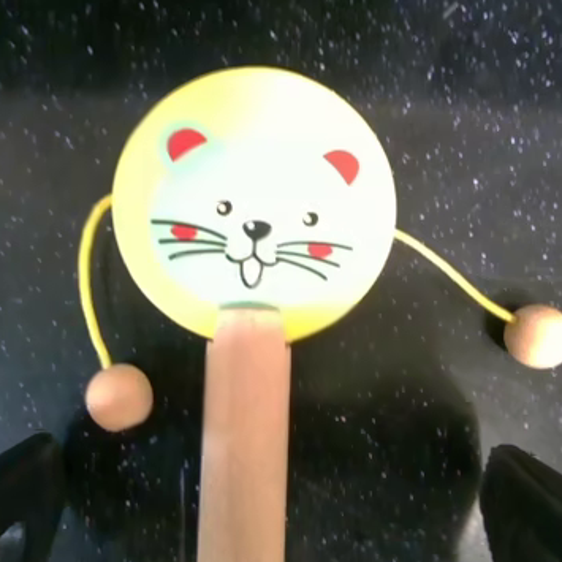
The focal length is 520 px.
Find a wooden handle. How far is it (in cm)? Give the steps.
Pixel: (247, 444)
Opposite edges: (203, 438), (287, 441)
Apparent size = √((287 - 203)² + (441 - 438)²) = 84 px
True size ≈ 1.4 cm
Distance = focal length · true size / apparent size = 520 · 1.4 / 84 = 8.7 cm
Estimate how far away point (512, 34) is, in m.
0.106
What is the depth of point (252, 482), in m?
0.086
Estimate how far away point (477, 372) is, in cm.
10.3
